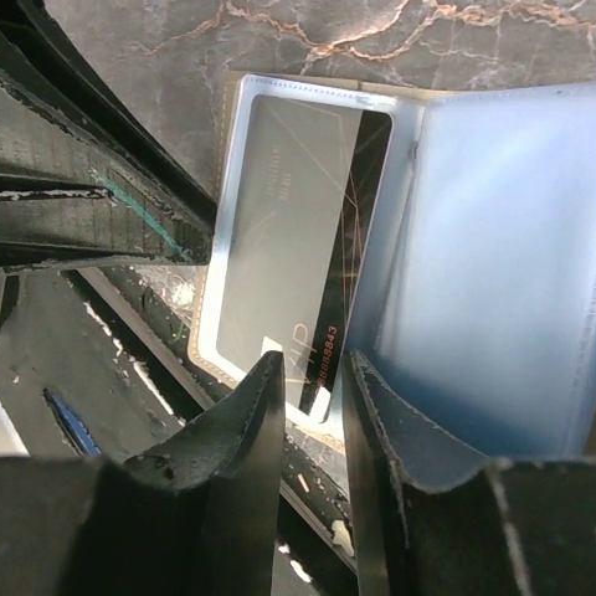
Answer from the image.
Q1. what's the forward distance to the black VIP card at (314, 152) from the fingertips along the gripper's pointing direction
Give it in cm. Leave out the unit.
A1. 4.2

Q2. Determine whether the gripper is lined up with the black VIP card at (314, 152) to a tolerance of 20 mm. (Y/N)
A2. N

